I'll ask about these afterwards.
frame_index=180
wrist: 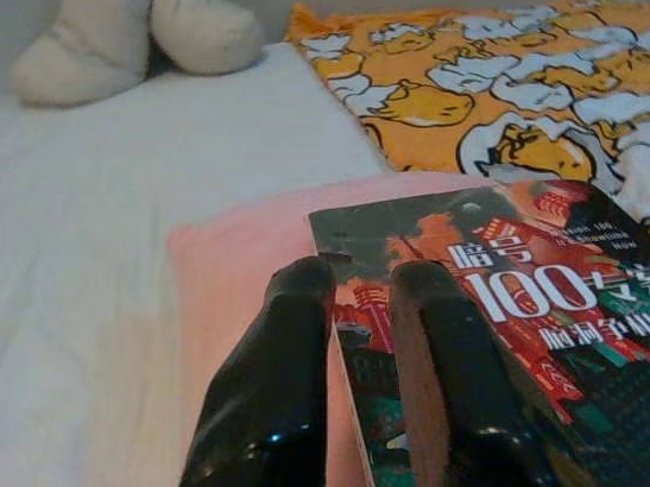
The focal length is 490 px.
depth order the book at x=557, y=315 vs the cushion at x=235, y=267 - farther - The cushion
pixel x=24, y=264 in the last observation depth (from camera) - 47cm
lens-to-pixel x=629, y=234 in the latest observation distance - 21cm
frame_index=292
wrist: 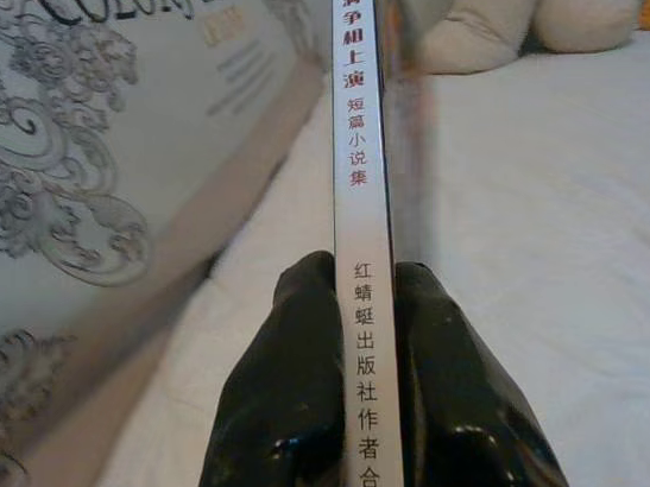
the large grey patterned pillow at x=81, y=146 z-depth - 39cm
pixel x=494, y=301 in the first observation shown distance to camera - 19cm
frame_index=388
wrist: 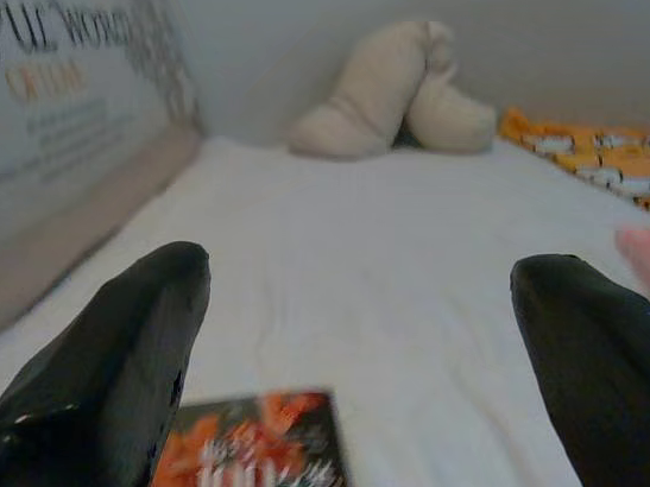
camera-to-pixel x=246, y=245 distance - 63cm
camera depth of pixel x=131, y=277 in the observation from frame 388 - 8cm
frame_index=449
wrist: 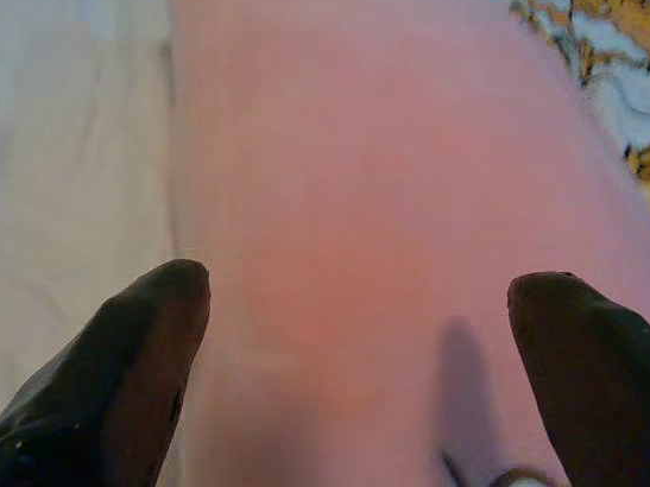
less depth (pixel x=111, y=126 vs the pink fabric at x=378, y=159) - The pink fabric at x=378, y=159
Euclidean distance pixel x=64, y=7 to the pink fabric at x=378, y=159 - 28cm
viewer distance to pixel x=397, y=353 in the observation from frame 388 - 42cm
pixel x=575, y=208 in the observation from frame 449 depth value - 18cm
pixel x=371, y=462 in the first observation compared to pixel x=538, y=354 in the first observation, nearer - Pixel x=371, y=462 in the first observation
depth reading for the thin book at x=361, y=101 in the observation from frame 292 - 9cm
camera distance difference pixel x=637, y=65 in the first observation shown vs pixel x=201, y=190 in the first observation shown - 14cm
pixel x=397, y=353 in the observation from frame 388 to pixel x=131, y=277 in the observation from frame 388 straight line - 36cm
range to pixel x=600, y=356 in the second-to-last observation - 7cm
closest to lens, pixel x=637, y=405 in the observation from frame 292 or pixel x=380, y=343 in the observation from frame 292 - Pixel x=380, y=343 in the observation from frame 292
